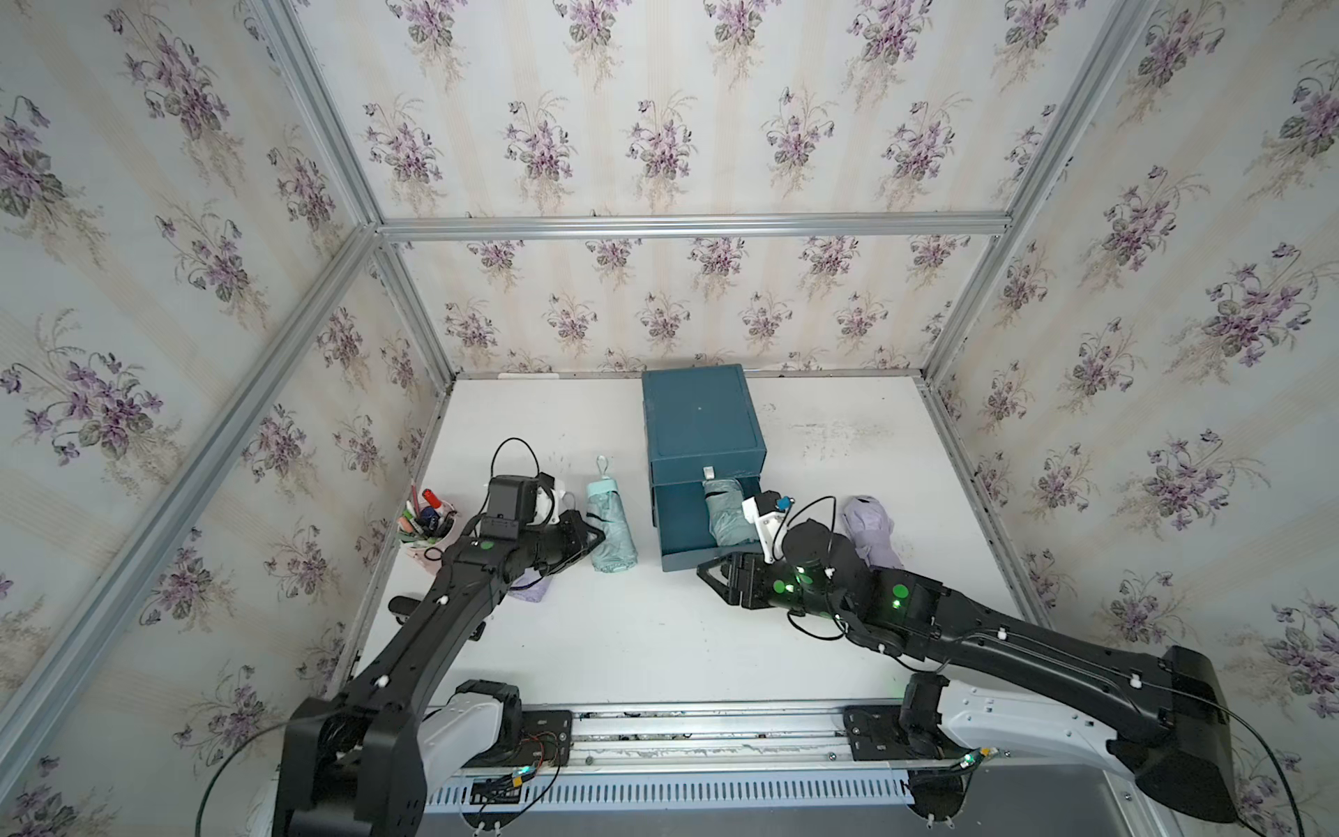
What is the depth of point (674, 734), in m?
0.76
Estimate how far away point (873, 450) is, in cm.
110.1
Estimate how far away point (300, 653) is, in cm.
78.5
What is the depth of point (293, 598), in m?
0.77
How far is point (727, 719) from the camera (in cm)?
77.0
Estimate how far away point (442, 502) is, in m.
0.88
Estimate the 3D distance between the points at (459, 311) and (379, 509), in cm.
44.8
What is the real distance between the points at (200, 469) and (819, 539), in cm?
70.8
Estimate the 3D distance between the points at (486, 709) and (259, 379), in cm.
52.4
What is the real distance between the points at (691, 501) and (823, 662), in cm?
33.4
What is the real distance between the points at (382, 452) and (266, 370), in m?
0.35
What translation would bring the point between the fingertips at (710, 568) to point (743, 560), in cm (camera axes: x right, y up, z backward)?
3.6, 3.3, 7.7
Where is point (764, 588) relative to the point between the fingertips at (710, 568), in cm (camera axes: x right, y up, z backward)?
5.9, 0.2, 9.1
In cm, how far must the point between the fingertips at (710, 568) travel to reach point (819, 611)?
17.6
